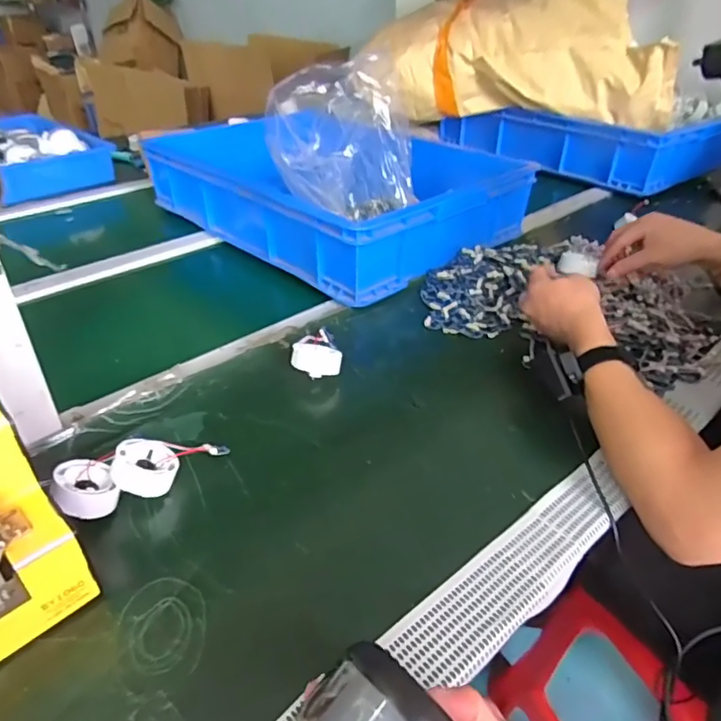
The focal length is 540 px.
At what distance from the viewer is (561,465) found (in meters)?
0.521

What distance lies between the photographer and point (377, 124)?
2.536 ft

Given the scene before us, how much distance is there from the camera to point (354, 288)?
0.731 metres

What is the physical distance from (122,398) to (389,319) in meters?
0.359

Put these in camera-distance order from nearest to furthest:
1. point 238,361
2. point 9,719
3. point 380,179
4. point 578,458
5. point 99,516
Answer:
point 9,719 → point 99,516 → point 578,458 → point 238,361 → point 380,179

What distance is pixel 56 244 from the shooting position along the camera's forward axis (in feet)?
3.680

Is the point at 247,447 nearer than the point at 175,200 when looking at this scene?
Yes

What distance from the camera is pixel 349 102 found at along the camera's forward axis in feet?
2.616

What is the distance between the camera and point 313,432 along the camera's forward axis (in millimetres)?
548

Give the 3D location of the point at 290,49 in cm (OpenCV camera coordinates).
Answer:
(-29.6, -129.0, 232.7)

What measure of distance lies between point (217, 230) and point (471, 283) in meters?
0.443

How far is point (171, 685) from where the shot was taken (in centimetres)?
34.3

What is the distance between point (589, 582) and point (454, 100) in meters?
1.050

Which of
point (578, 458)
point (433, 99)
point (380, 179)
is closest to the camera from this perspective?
point (578, 458)

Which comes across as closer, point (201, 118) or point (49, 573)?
point (49, 573)

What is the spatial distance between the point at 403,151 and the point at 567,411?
0.458m

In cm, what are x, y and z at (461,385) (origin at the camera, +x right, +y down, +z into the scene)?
(11.6, 3.0, 63.0)

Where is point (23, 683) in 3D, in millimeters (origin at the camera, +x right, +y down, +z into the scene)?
(-224, 215, 339)

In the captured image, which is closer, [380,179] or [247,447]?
[247,447]

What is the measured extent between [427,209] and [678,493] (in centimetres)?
47.7

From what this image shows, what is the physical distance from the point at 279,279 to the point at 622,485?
62.0 cm

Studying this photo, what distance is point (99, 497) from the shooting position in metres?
0.444

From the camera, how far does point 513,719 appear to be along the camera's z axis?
927 mm
